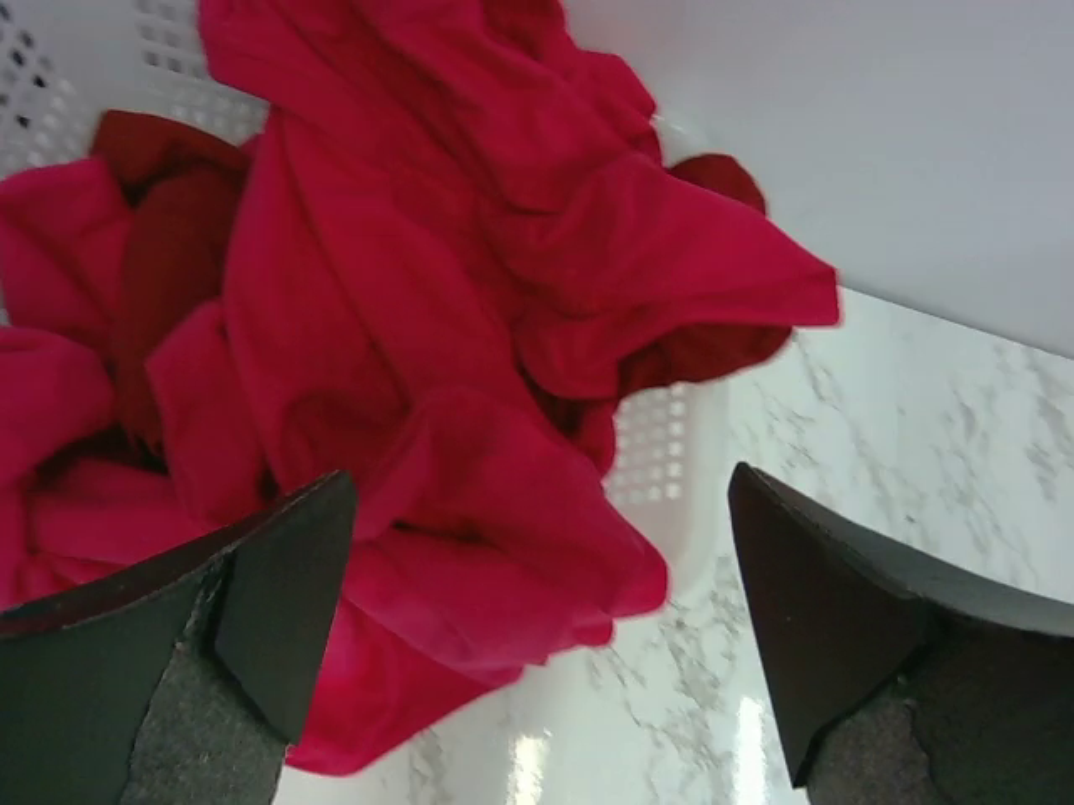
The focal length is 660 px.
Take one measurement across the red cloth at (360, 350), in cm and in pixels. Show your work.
Physical span ~ 25.4 cm
Endpoints: (162, 435), (721, 196)
Span in pixels = sqrt((721 - 162)**2 + (435 - 196)**2) = 608 px
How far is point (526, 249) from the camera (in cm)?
33.2
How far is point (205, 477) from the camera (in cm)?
23.1
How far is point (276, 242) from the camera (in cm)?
26.5
